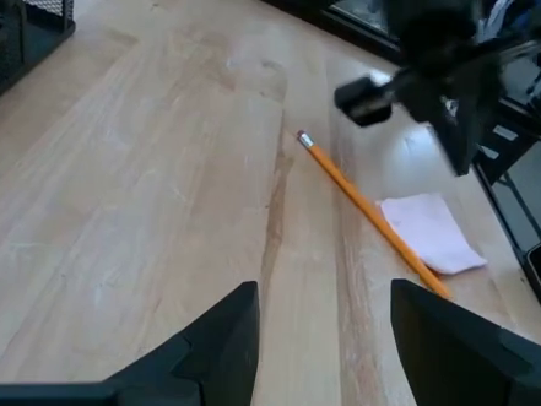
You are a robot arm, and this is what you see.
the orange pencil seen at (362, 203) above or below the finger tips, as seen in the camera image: above
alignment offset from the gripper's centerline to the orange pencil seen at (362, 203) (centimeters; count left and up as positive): -4.7, -3.2
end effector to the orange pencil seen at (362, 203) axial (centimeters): 19.0
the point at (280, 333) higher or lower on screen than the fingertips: lower
